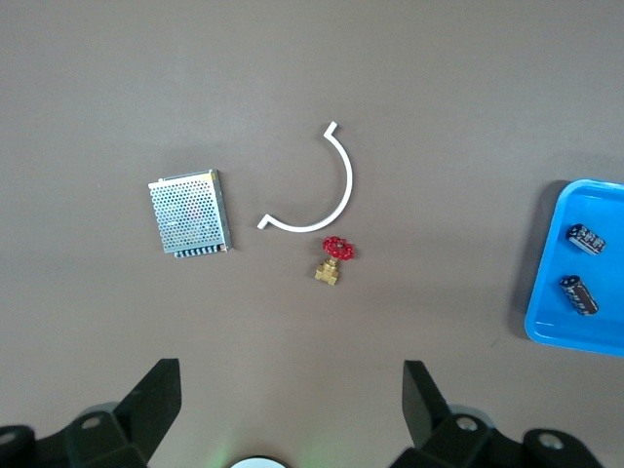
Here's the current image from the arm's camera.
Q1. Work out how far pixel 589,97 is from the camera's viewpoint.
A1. 22.1 inches.

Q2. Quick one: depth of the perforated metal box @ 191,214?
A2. 22.8 inches.

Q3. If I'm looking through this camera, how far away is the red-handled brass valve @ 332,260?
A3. 23.9 inches.

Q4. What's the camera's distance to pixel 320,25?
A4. 22.0 inches.

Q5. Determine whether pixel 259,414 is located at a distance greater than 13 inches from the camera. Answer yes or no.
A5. Yes.

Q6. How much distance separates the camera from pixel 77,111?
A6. 23.3 inches.

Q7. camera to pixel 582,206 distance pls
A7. 23.1 inches.

